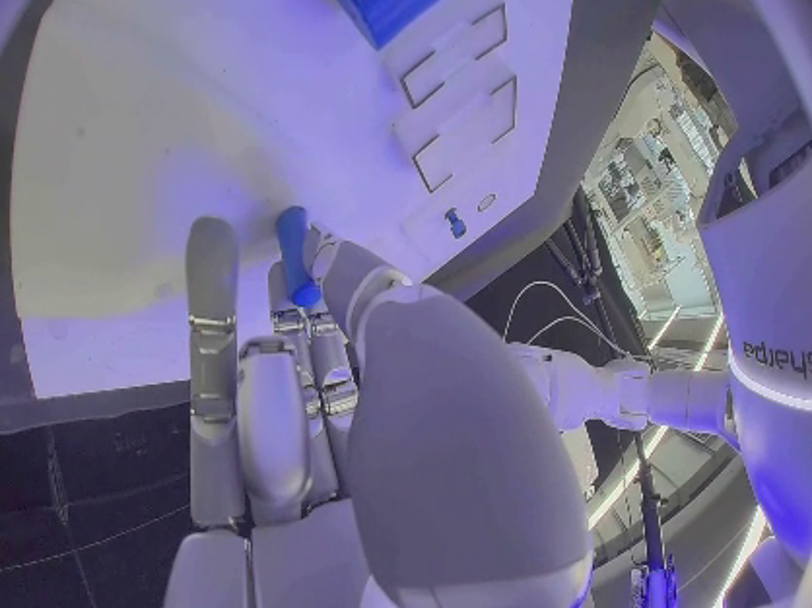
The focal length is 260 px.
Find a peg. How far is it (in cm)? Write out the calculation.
Pixel: (294, 232)
Edge pixels: (287, 209), (306, 308)
Apparent size = √((306 − 287)² + (308 − 209)²) = 101 px
Actual size ≈ 4.7 cm
Distance = focal length × actual size ÷ apparent size = 260 × 4.7 ÷ 101 = 12.1 cm
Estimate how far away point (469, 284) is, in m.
0.560
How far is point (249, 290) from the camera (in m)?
0.169
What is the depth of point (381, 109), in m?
0.110
